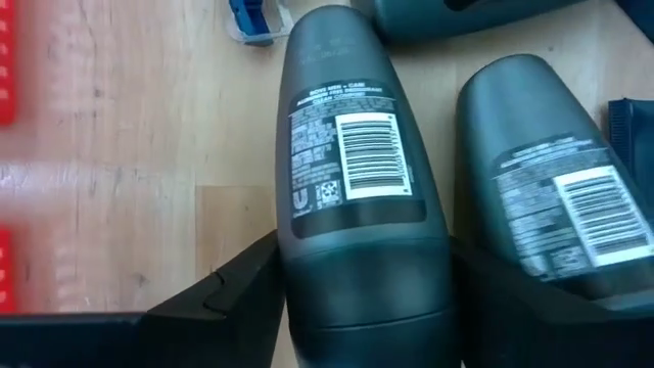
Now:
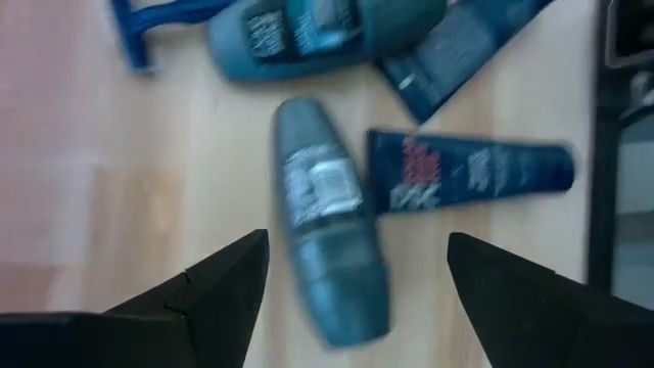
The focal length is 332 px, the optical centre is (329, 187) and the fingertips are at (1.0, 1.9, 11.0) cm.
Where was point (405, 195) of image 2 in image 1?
out of view
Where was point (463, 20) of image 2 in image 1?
out of view
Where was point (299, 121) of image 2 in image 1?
[514, 96]
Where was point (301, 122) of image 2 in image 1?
[519, 98]
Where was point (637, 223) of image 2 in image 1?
out of view
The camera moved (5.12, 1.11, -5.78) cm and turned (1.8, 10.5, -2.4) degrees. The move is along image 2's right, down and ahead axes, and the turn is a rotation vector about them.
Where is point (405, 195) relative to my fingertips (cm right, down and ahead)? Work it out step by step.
Match in image 1: out of view, so can't triangulate
Depth ≈ 16.9 cm
Right of the camera = (x − centre x) × depth / focal length = (405 − 329) × 16.9 / 332 = 3.9 cm
Down from the camera = (y − centre y) × depth / focal length = (195 − 187) × 16.9 / 332 = 0.4 cm
From the fingertips = (right, down, depth) − fingertips = (3.9, 0.4, 16.9) − (1.0, 1.9, 11.0) = (2.9, -1.5, 5.9) cm
If I closed now, would that point be between the fingertips? no
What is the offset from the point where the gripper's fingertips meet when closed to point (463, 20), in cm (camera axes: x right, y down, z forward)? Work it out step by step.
Match in image 1: out of view, so can't triangulate
Depth ≈ 17.5 cm
Right of the camera = (x − centre x) × depth / focal length = (463 − 329) × 17.5 / 332 = 7.1 cm
Down from the camera = (y − centre y) × depth / focal length = (20 − 187) × 17.5 / 332 = -8.8 cm
From the fingertips = (right, down, depth) − fingertips = (7.1, -8.8, 17.5) − (1.0, 1.9, 11.0) = (6.1, -10.7, 6.5) cm
If I closed now, would that point be between the fingertips? no
